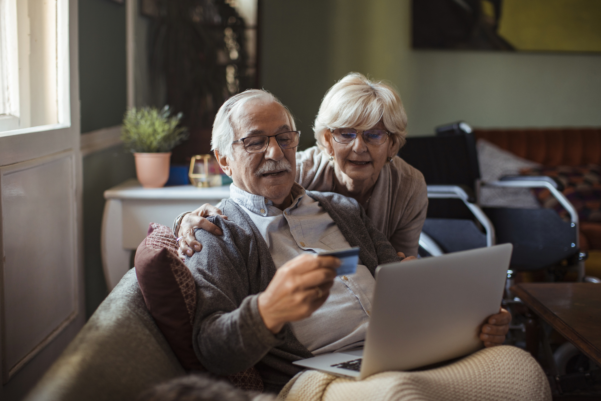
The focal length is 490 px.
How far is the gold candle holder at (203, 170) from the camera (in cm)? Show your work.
Endpoints: (188, 175), (220, 175)
Real span ≈ 14.5 cm
Apparent span = 220 - 188 = 32 px
Distance from the camera = focal length * real span / apparent span = 490 * 14.5 / 32 = 222.0 cm
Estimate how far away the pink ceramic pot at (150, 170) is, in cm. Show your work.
Endpoints: (133, 154), (171, 154)
Real span ≈ 16.5 cm
Apparent span = 171 - 133 = 38 px
Distance from the camera = focal length * real span / apparent span = 490 * 16.5 / 38 = 212.8 cm
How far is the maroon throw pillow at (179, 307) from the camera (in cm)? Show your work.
Endpoints: (150, 222), (252, 390)
Real span ≈ 40.3 cm
Apparent span = sqrt((252 - 150)^2 + (390 - 222)^2) = 197 px
Distance from the camera = focal length * real span / apparent span = 490 * 40.3 / 197 = 100.2 cm
